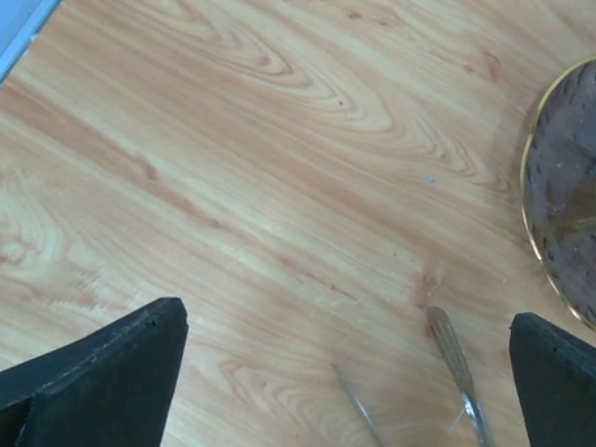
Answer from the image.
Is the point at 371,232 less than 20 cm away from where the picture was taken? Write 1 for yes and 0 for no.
0
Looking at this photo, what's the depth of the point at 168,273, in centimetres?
39.1 cm
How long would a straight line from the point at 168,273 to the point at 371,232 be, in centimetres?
14.4 cm
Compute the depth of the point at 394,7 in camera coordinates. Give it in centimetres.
43.5 cm
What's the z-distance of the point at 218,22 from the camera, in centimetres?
42.1 cm
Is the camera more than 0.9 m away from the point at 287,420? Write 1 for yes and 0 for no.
0
